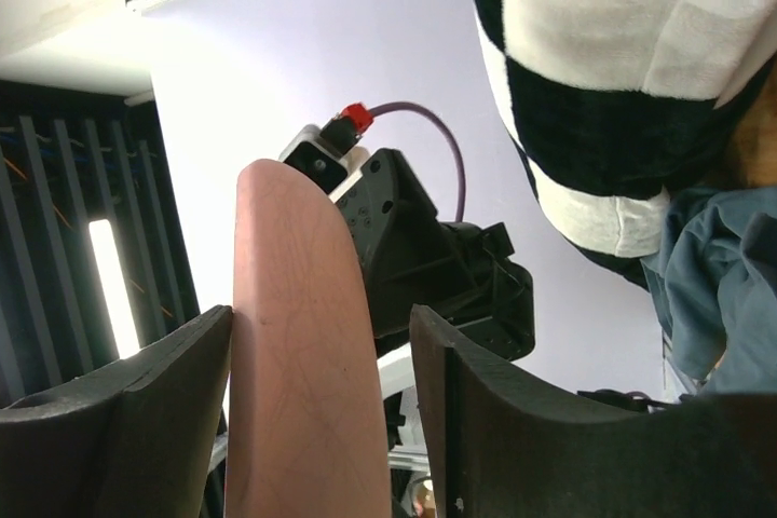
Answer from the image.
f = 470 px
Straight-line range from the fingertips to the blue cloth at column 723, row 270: 42.7cm.
